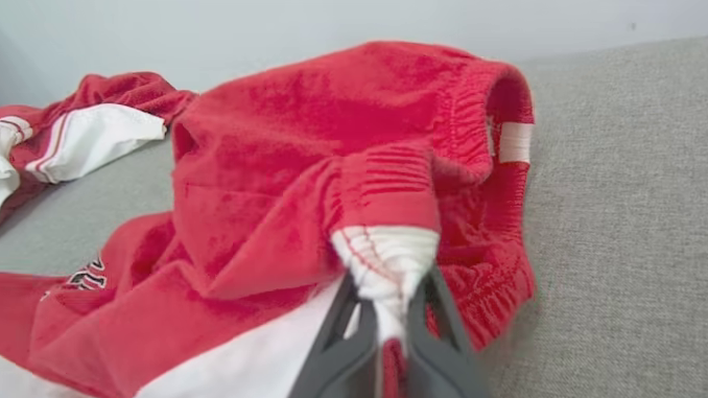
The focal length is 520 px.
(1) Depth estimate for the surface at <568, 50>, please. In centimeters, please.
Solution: The depth is 56.8 centimeters.
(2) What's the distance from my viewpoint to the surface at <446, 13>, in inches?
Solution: The surface at <446, 13> sits about 23.7 inches away.
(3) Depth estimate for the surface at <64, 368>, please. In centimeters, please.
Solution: It's 18.2 centimeters away.
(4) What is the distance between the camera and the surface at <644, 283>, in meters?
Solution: It's roughly 0.168 meters from the lens.
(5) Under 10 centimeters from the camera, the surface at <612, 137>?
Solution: no
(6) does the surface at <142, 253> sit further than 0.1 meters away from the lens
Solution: yes
